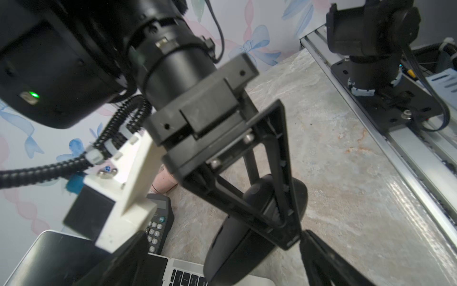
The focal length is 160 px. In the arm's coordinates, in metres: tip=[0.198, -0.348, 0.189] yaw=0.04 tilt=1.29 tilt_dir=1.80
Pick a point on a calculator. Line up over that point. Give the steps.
Calculator: pixel (158, 223)
Going straight down, the gripper lands at: (239, 242)
Offset right in the picture ~ -0.284 m
Offset up in the picture ~ 0.105 m
Picture right, in the arm's axes = (cos(yaw), sin(yaw)) = (cos(0.04), sin(0.04)) = (0.999, 0.040)
Picture up, in the arm's axes = (-sin(yaw), cos(yaw)) = (-0.040, 0.999)
Move = offset right * picture right + offset up * picture up = -0.284 * (0.999, 0.040) + 0.105 * (-0.040, 0.999) = (-0.288, 0.094) m
Goal = tip + move = (0.198, -0.348) + (-0.288, 0.094) = (-0.090, -0.254) m
Length of the move = sqrt((-0.288)**2 + 0.094**2) = 0.303 m
Already lined up (within 0.02 m)? 0.303 >= 0.02, so no
